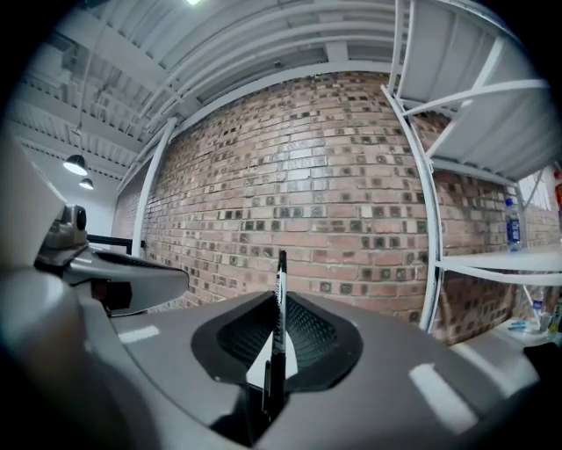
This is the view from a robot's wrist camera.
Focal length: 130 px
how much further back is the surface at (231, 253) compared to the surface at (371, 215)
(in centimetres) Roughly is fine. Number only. 18
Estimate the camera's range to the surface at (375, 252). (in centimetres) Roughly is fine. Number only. 44
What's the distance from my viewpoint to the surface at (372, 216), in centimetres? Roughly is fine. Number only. 46
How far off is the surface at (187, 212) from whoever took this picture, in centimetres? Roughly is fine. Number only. 84
